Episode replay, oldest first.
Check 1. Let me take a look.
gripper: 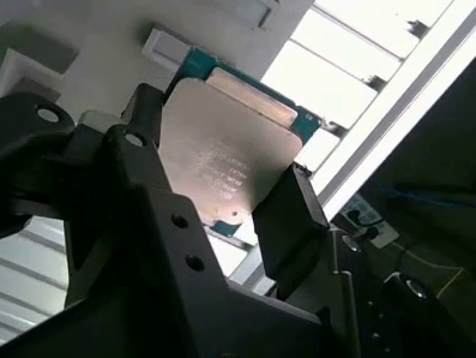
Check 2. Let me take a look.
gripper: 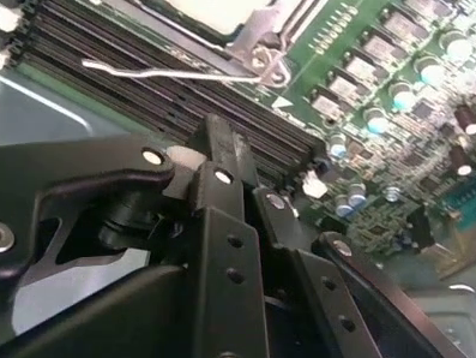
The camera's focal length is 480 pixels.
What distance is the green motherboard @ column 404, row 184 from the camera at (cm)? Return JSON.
{"value_cm": 23.8}
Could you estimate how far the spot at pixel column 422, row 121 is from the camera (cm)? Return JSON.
{"value_cm": 21.3}
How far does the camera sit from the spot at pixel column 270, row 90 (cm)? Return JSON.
{"value_cm": 20.8}
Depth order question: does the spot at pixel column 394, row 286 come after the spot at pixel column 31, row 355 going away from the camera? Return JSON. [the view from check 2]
{"value": true}
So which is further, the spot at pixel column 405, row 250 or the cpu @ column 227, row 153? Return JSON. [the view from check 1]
{"value": "spot at pixel column 405, row 250"}
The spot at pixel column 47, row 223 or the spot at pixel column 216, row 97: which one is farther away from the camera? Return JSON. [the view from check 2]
{"value": "spot at pixel column 216, row 97"}
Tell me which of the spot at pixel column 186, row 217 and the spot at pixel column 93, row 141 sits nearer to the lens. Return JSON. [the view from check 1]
{"value": "spot at pixel column 186, row 217"}
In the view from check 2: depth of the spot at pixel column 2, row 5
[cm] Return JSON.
{"value_cm": 17.1}
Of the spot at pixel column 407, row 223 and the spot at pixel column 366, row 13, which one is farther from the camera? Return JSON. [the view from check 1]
{"value": "spot at pixel column 407, row 223"}
